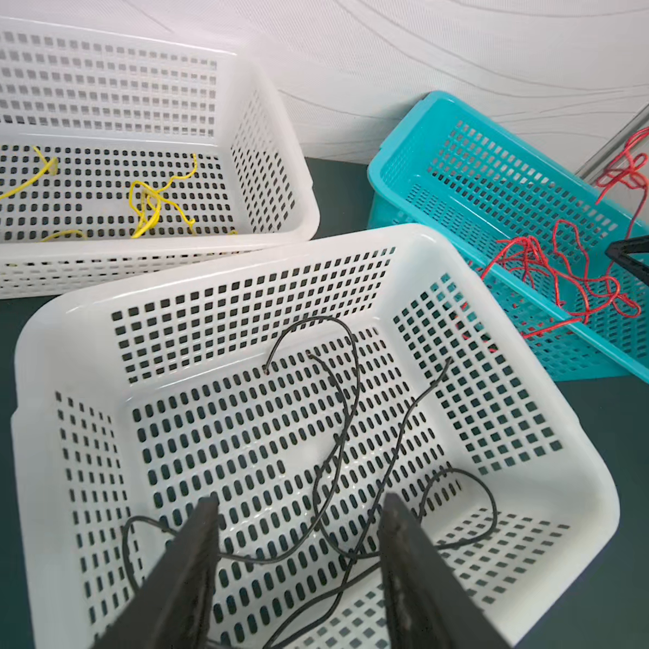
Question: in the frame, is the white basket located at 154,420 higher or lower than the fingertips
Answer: higher

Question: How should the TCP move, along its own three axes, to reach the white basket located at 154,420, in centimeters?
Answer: 12 to the left / 12 down / 16 forward

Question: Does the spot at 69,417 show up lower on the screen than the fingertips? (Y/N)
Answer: N

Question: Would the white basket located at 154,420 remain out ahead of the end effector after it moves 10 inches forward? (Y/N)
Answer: N

